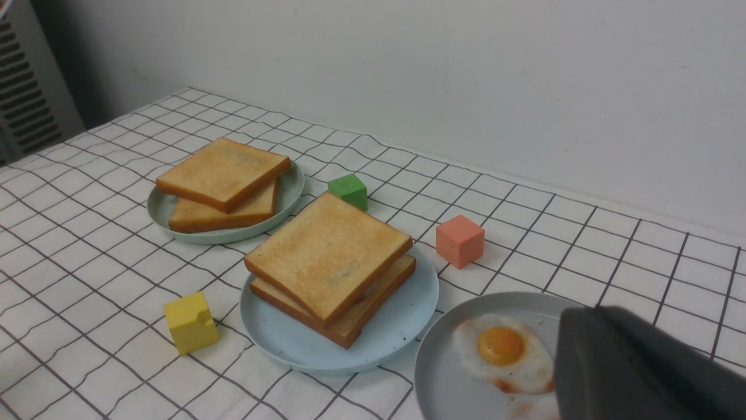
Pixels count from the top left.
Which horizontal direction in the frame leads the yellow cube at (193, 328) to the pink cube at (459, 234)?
right
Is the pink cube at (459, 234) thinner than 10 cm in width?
yes
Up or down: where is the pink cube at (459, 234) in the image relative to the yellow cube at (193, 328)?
up
